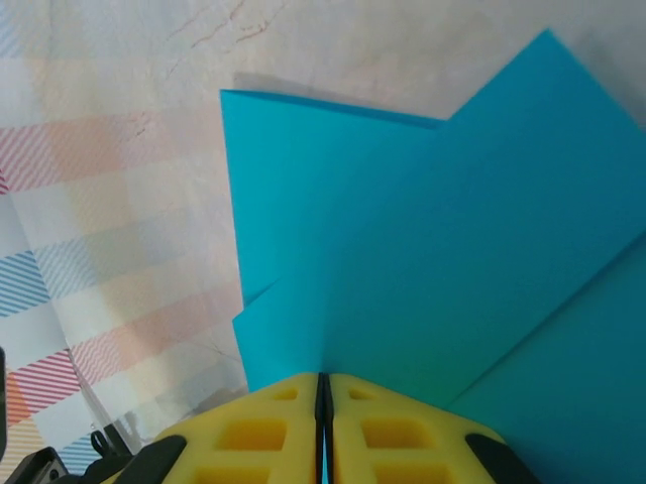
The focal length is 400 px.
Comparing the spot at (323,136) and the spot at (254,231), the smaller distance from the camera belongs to the spot at (323,136).
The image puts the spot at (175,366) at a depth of 7in.
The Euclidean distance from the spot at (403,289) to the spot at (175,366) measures 6in.
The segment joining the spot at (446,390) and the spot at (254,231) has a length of 2in.
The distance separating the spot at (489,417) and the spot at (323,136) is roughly 2in.
